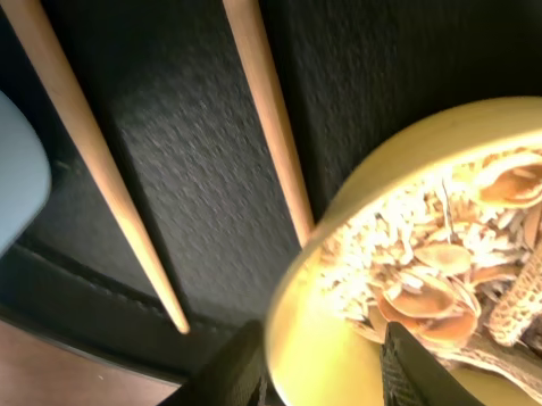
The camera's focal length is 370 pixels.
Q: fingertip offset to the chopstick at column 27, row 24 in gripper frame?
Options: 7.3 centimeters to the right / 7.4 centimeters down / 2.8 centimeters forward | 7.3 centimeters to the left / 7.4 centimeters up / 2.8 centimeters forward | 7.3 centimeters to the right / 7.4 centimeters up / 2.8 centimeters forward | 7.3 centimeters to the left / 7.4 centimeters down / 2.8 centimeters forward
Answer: 7.3 centimeters to the left / 7.4 centimeters up / 2.8 centimeters forward
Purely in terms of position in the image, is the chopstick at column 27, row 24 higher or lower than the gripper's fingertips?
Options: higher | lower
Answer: higher
